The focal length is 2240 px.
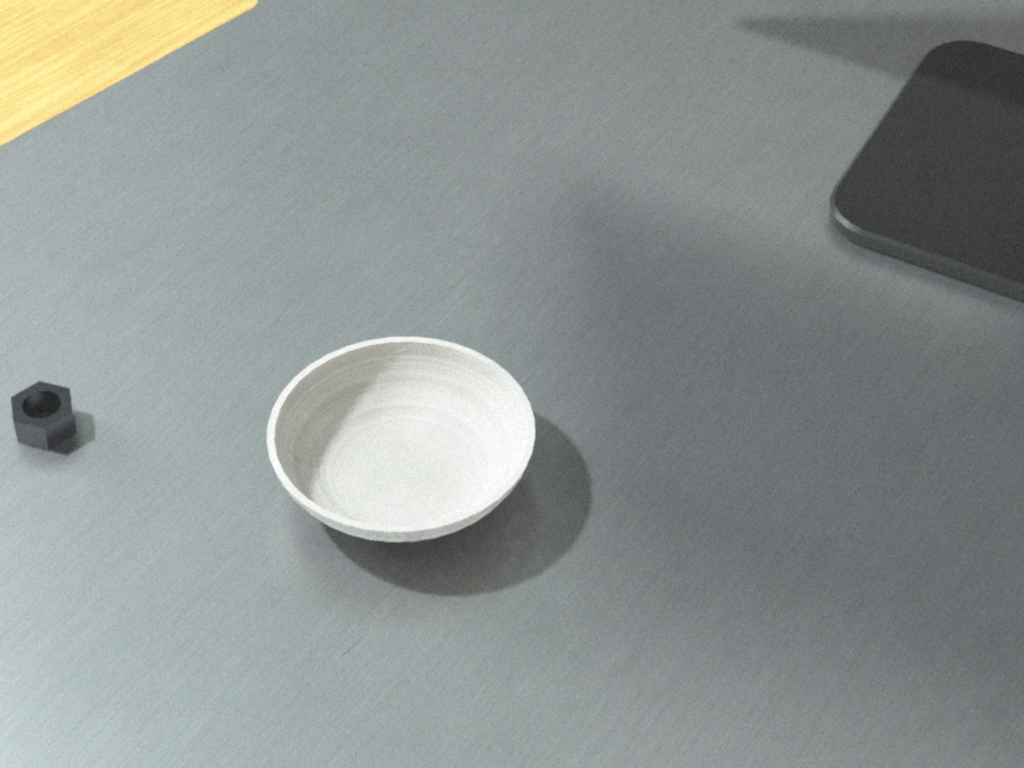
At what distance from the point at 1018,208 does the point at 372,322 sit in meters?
0.315

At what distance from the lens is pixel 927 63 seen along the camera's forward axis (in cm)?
115.3

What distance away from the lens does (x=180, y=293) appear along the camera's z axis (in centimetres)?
104.6

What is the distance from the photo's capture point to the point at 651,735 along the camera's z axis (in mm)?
870

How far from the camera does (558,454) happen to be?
974 mm

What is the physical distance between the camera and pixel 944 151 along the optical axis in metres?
1.103

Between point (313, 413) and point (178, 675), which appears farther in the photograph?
point (313, 413)

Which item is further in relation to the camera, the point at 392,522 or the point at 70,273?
the point at 70,273

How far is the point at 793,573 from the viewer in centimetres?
92.7

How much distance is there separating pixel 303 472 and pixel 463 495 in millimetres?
69

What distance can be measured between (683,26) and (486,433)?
1.059ft

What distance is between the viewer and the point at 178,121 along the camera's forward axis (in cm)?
113.6

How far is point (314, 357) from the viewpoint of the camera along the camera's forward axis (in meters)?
1.017

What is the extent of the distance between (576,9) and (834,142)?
0.170 meters

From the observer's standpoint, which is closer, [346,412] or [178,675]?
[178,675]

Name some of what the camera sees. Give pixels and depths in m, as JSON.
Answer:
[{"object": "bowl", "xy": [401, 438], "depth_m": 0.976}]

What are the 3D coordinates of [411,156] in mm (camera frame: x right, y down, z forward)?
(-50, -113, 1116)

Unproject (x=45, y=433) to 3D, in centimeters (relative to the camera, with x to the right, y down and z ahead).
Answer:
(-20.2, 2.1, 96.9)
